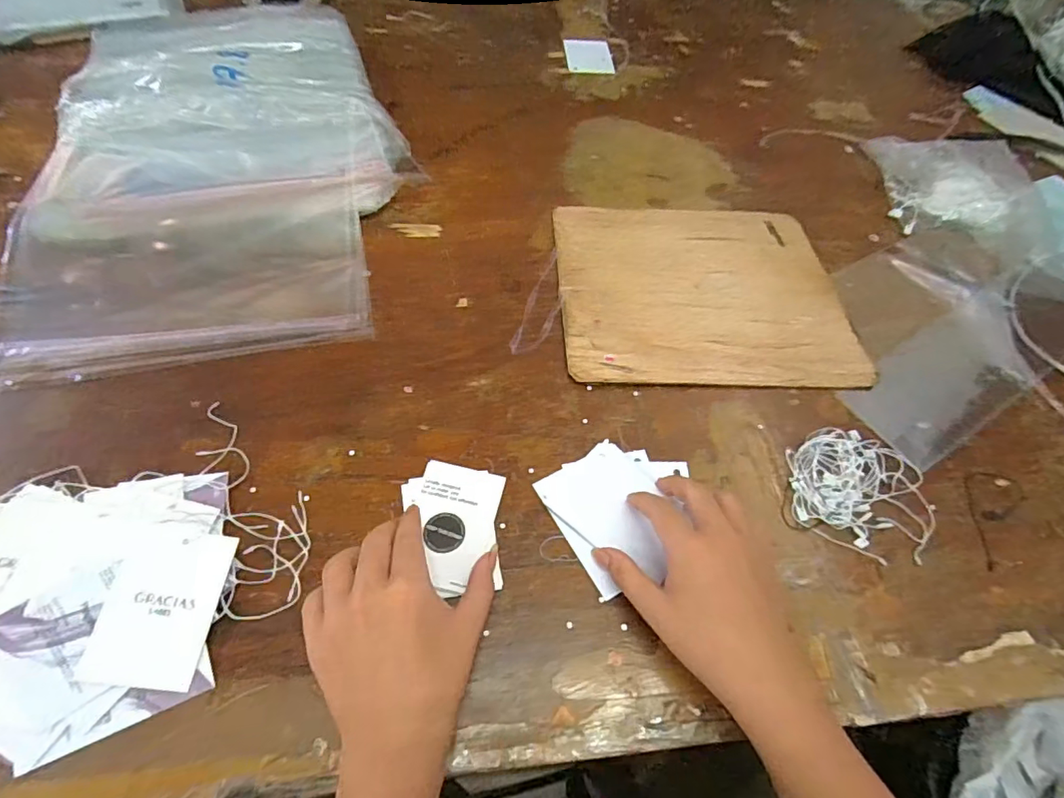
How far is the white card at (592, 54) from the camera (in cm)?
81.7
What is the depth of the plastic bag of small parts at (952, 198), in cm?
65.3
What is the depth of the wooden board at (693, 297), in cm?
54.4
